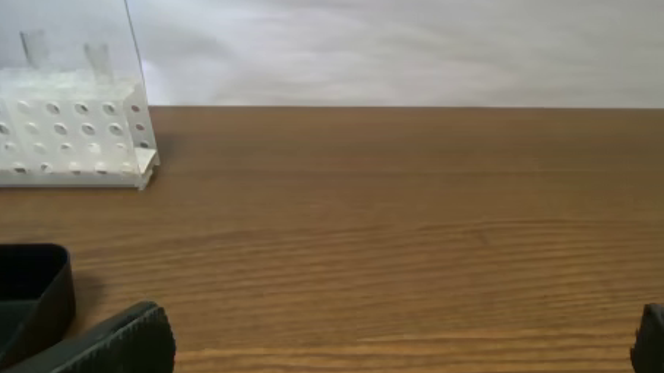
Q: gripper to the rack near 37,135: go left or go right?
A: left
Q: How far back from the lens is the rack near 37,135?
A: 39.9 centimeters
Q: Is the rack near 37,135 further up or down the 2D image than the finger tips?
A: up
